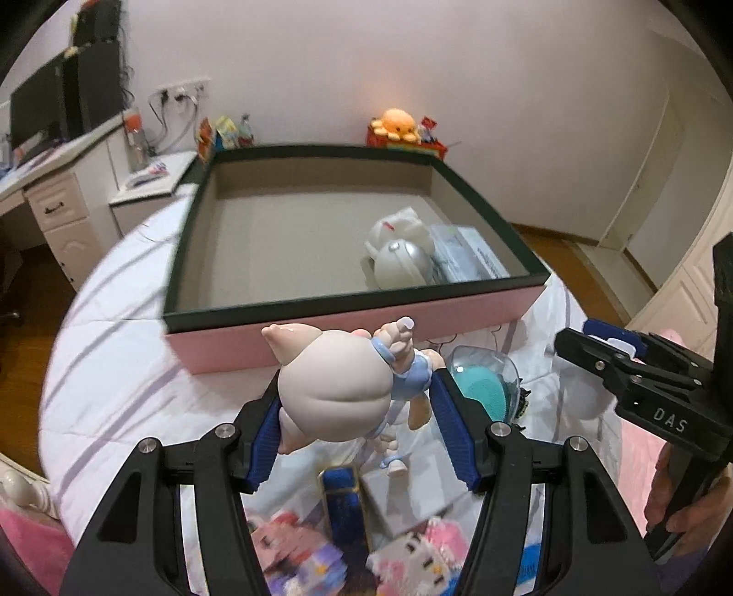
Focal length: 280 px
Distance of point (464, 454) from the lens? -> Approx. 7.0 cm.
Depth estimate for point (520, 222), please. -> Approx. 183.8 cm.
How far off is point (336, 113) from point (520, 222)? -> Approx. 155.1 cm.
